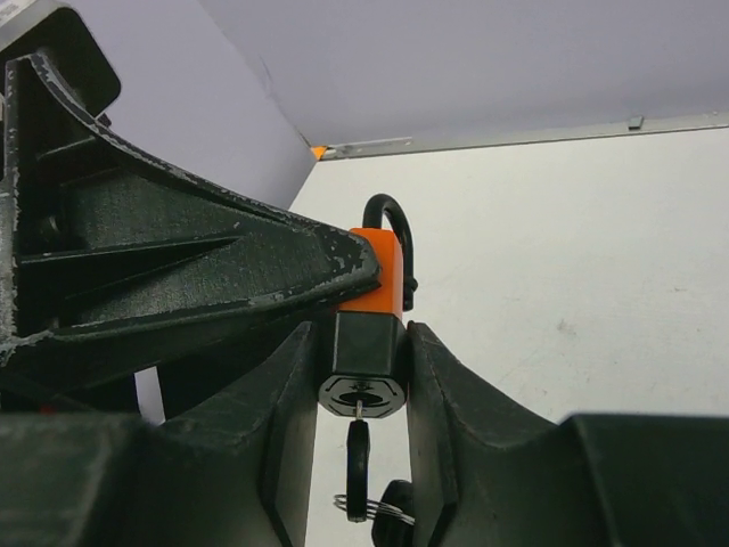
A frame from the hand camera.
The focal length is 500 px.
The point at (185, 391) appears at a camera distance of 158 millimeters.
From the viewpoint of this photo, the point at (92, 97) is 202 millimeters away.
Measured from the camera, the point at (211, 358) is 159 millimeters away.
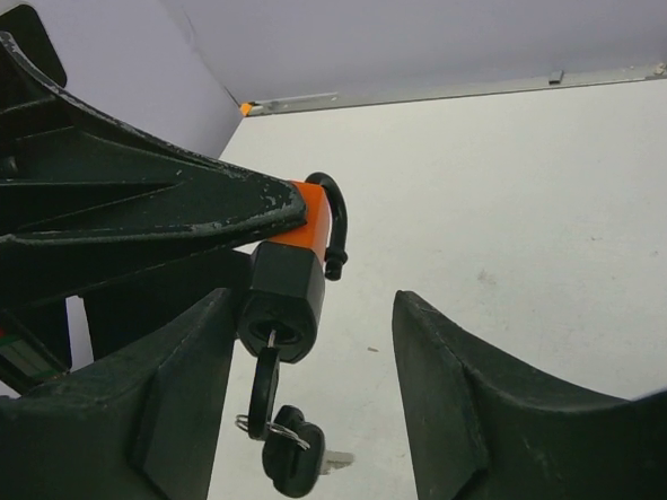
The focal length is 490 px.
The point at (251, 289) appears at a camera distance of 128 millimeters.
From the viewpoint of this photo, the point at (67, 196) is 125 millimeters away.
Measured from the camera, the point at (581, 231) is 458 millimeters away.
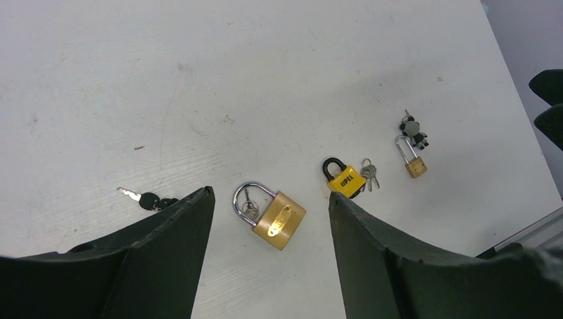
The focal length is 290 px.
The point at (41, 151) appears at a camera distance of 348 millimeters.
From the viewpoint of this photo, the point at (22, 115) is 349 millimeters away.
Measured from the camera, the point at (60, 24) is 375 millimeters away.
